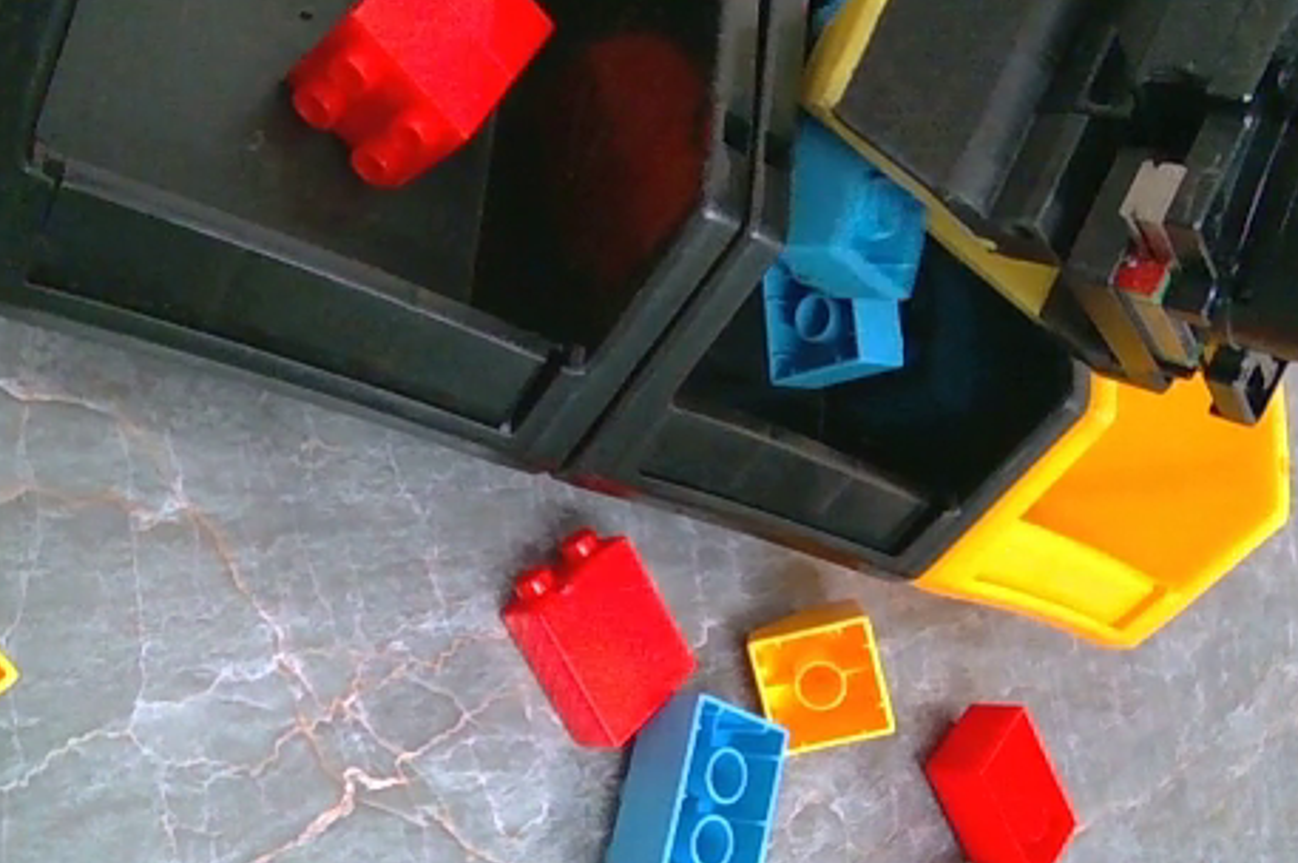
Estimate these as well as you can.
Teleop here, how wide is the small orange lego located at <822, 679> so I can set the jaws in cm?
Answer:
I'd say 3.4 cm.
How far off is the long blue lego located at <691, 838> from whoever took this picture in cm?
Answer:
It's 25.5 cm away.
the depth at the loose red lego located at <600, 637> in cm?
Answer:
The depth is 25.3 cm.
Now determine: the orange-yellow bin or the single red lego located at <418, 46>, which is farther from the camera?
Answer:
The more distant is the orange-yellow bin.
